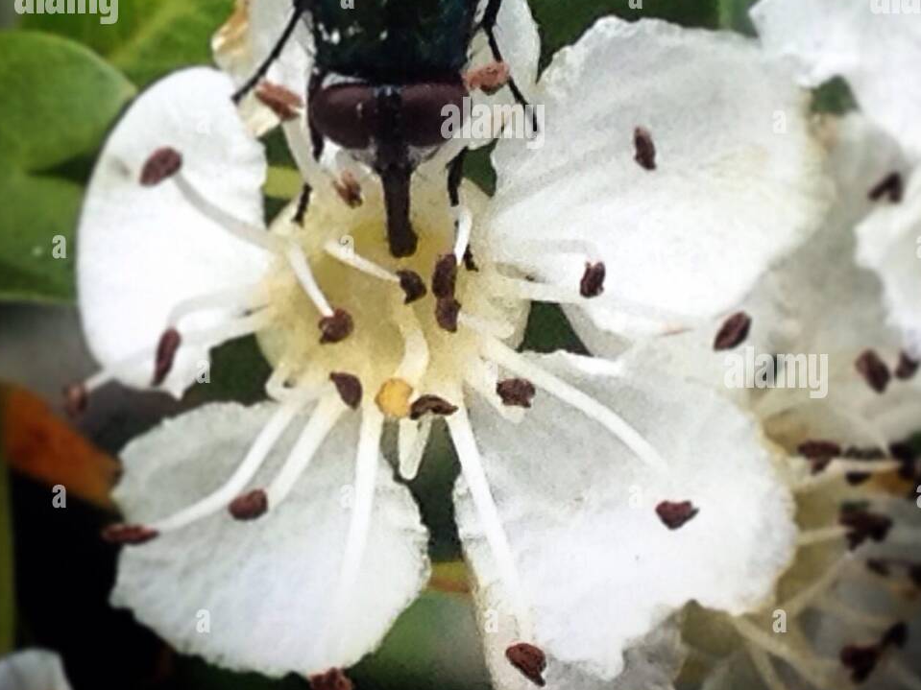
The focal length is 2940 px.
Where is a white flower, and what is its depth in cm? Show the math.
Position in the image: (408, 356)
Endpoints: (125, 468), (814, 223)
Apparent span = √((814 − 125)² + (468 − 223)²) = 731 px
Physical span ≈ 1.5 cm
Depth = focal length × physical span / apparent span = 2940 × 1.5 / 731 = 6.0 cm
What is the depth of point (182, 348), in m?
0.060
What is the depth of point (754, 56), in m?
0.057
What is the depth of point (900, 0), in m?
0.056
